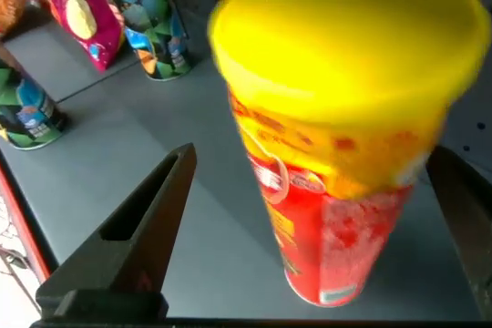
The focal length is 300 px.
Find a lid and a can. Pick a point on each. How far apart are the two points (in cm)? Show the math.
Lid: pixel (340, 54), depth ≈ 7.2 cm
Can: pixel (154, 31), depth ≈ 36.3 cm
Offset in the image plane ≈ 22.1 cm
Depth offset = 36.3 − 7.2 = 29.1 cm
Straight-line distance = √(offset in the image plane² + depth offset²) = √(22.1² + 29.1²) = 36.5 cm
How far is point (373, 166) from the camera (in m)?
0.083
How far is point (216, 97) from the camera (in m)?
0.397
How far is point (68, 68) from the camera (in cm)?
46.3
